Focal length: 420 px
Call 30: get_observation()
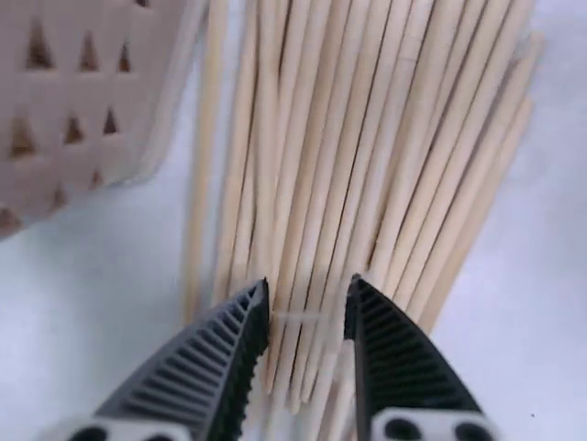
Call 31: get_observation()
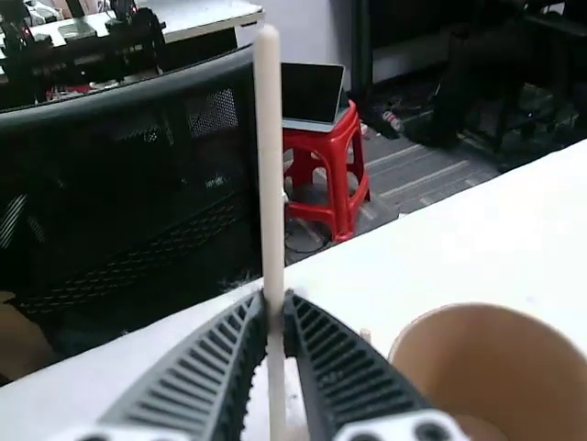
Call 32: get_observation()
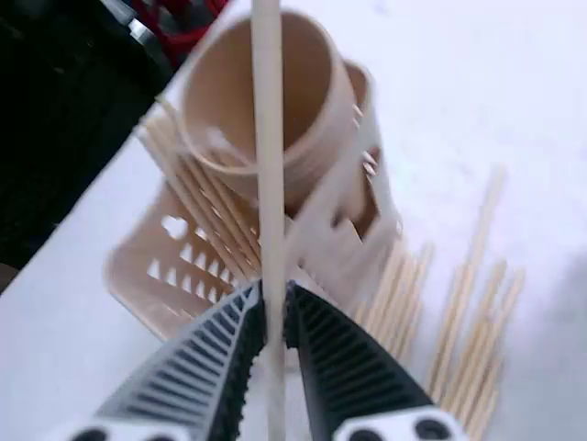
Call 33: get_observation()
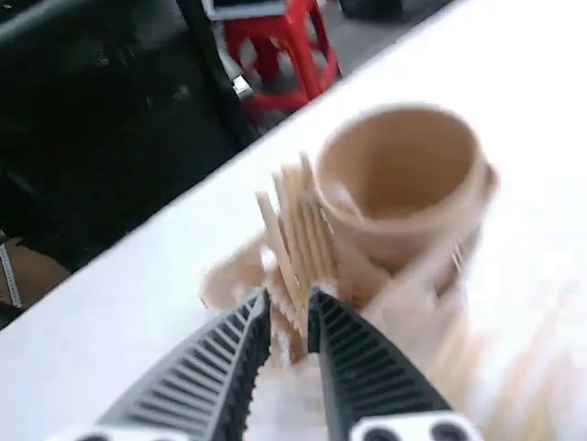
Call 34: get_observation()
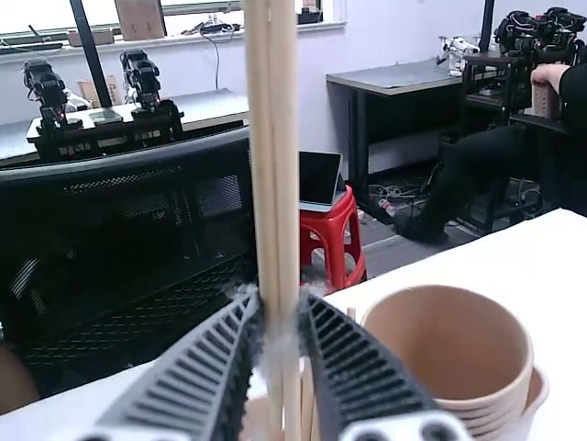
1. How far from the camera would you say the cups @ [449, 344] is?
22.5 cm
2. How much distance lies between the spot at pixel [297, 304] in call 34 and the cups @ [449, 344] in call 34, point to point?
14.1 cm
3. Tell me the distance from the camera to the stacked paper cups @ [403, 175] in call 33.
23.0 cm
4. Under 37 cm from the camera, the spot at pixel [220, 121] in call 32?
yes
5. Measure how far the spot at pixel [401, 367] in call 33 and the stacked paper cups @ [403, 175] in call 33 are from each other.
15.4 cm
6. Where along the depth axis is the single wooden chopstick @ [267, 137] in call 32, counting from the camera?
10.6 cm
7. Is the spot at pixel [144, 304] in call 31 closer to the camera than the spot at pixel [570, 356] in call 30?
no
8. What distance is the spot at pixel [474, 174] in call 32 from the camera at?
30.1 cm
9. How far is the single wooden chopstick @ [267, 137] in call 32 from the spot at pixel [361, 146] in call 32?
9.2 cm
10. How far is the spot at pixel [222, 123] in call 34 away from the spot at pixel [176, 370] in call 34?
113.3 cm
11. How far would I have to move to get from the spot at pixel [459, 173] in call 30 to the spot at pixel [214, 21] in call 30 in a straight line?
8.7 cm
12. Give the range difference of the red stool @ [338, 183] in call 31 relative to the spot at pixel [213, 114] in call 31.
55.9 cm
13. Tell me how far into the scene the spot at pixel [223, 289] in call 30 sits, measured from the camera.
15.2 cm
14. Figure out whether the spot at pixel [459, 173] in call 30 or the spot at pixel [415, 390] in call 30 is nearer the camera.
the spot at pixel [415, 390] in call 30
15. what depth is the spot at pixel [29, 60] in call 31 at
78.8 cm
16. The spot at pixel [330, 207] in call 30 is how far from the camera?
13.7 cm
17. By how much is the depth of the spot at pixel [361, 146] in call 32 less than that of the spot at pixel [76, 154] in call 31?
24.8 cm
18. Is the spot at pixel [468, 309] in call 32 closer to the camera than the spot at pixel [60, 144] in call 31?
yes
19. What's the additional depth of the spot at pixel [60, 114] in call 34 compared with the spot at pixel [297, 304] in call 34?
78.2 cm
